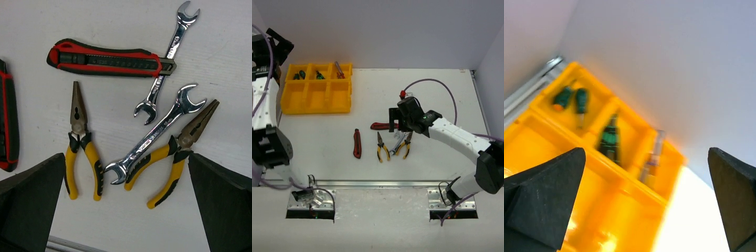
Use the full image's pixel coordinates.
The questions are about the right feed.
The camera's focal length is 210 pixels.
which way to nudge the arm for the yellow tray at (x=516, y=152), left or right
left
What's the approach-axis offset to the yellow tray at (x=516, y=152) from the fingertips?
roughly 124 millimetres
